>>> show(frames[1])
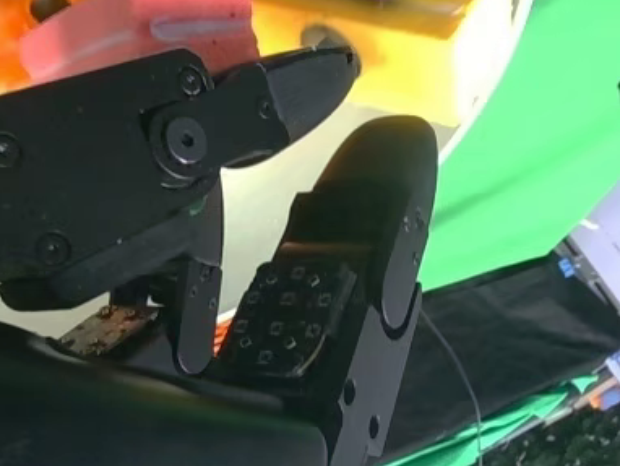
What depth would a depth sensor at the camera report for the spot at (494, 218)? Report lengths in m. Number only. 0.530
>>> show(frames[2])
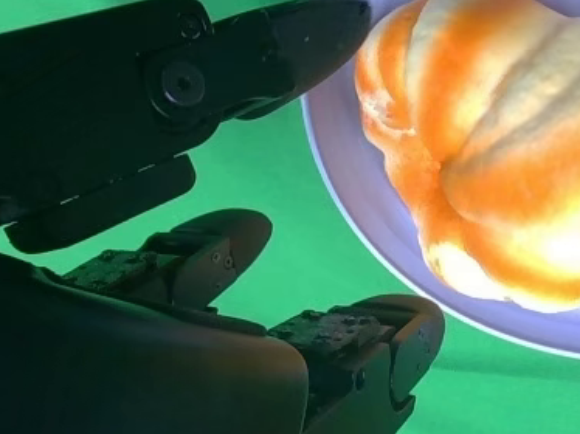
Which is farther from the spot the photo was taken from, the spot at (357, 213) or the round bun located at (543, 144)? spot at (357, 213)
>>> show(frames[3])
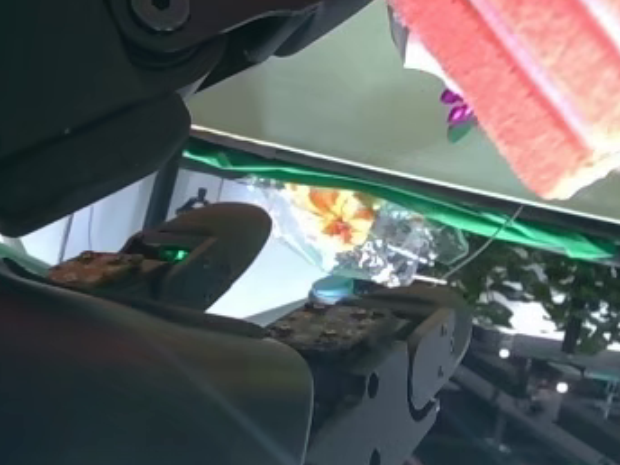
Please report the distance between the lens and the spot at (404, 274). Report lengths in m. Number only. 0.987
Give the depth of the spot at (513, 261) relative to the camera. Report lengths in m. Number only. 4.052
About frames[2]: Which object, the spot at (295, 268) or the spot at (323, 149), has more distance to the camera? spot at (295, 268)
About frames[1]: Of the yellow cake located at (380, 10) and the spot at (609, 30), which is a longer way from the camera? spot at (609, 30)
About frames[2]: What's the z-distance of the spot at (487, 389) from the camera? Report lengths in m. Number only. 0.276
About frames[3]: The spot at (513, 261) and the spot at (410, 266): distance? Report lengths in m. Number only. 3.240
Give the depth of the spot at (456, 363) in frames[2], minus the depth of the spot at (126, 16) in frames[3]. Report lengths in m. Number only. 0.196
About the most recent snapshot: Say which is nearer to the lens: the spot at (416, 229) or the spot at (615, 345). spot at (416, 229)
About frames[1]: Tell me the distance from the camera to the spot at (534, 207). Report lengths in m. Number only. 0.553
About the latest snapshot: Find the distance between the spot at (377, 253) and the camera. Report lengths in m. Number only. 0.937
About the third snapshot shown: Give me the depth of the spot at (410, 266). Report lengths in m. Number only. 0.982
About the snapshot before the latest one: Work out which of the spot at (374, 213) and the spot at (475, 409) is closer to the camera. spot at (374, 213)
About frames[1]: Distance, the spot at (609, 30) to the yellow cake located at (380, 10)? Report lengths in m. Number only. 0.301
